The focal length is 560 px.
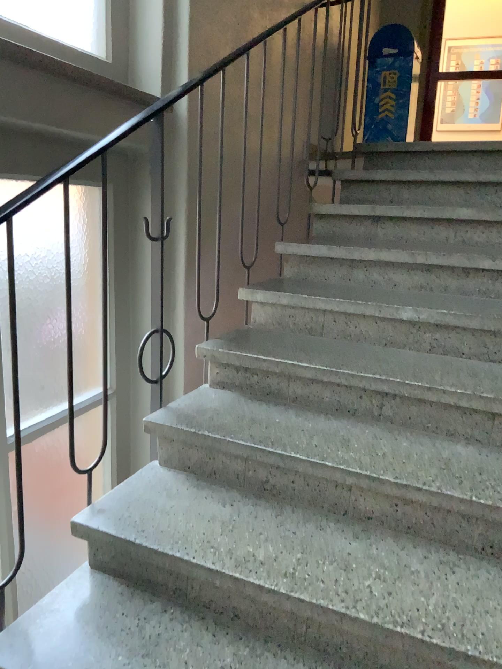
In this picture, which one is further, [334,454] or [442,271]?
[442,271]

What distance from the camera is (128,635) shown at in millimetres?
1281

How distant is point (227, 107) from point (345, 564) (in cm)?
164

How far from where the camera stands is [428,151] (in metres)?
2.81

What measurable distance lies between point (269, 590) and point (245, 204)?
4.96ft

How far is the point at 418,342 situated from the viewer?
191 centimetres

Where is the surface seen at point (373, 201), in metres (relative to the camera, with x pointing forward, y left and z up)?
(2.70, -0.60, 0.61)

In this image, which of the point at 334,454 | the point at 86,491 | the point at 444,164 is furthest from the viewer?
the point at 444,164

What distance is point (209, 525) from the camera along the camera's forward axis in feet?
4.72

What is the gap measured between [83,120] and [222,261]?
3.21 ft

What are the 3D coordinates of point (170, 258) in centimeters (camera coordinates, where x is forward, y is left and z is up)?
(233, 34, 29)

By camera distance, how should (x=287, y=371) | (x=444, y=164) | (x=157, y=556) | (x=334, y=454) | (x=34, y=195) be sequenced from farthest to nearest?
(x=444, y=164) > (x=287, y=371) > (x=334, y=454) > (x=157, y=556) > (x=34, y=195)

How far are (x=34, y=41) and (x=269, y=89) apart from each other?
3.32ft

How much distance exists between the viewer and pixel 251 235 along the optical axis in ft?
7.64

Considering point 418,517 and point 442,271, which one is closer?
point 418,517

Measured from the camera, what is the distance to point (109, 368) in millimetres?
1642

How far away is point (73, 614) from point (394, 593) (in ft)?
2.48

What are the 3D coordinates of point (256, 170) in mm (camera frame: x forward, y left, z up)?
(2254, -25, 636)

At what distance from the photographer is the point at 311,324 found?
6.80ft

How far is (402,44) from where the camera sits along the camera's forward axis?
465cm

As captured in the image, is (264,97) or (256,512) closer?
(256,512)

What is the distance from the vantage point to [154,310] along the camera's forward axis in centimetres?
235

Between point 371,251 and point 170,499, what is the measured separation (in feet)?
4.19
